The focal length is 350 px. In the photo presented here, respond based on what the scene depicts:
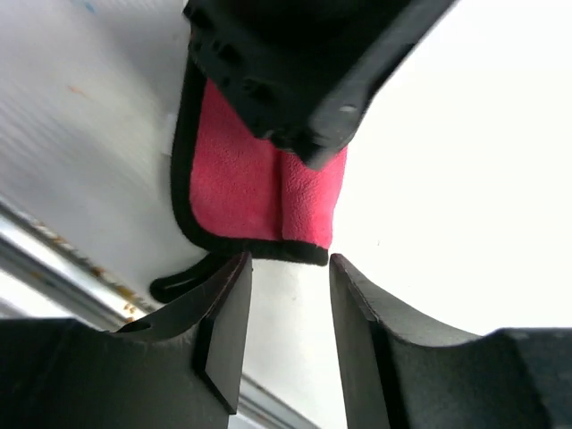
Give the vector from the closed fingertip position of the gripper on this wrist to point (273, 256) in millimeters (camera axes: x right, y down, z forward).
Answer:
(-10, 3, 55)

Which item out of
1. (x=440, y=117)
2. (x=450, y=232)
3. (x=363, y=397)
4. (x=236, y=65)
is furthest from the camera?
(x=450, y=232)

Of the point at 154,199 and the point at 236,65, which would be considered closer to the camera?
the point at 236,65

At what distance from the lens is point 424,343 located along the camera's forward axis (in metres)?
0.063

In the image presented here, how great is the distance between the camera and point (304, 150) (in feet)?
0.332

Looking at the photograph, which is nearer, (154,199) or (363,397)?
(363,397)

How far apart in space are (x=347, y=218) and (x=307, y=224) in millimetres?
56

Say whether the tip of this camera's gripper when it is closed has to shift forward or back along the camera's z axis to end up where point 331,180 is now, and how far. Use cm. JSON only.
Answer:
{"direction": "forward", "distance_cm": 3.7}

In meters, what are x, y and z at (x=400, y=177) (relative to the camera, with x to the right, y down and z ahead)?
(0.074, -0.030, 0.243)

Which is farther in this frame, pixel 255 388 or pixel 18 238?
pixel 255 388

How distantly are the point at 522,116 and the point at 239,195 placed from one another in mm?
241

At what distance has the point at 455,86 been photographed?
0.797 ft

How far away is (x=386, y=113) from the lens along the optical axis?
22.6 cm

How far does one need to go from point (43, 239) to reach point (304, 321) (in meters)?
0.159

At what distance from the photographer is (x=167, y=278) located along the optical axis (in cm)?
19.4

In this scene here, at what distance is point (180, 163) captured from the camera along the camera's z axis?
0.175 m

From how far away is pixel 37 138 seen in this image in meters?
0.155

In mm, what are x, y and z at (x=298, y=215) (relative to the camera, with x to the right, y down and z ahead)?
(3, -2, 185)

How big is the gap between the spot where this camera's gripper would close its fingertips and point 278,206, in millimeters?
49

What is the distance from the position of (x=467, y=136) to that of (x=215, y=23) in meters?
0.216

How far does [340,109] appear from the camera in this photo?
9.6cm

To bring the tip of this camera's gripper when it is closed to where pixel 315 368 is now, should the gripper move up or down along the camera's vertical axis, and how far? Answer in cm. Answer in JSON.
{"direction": "down", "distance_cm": 9.0}

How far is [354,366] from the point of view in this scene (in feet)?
0.317

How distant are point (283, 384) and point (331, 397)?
0.047 meters

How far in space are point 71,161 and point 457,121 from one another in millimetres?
243

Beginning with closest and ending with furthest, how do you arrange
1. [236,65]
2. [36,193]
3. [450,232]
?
[236,65]
[36,193]
[450,232]

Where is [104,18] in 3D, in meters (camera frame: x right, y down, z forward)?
(-0.084, -0.090, 0.154)
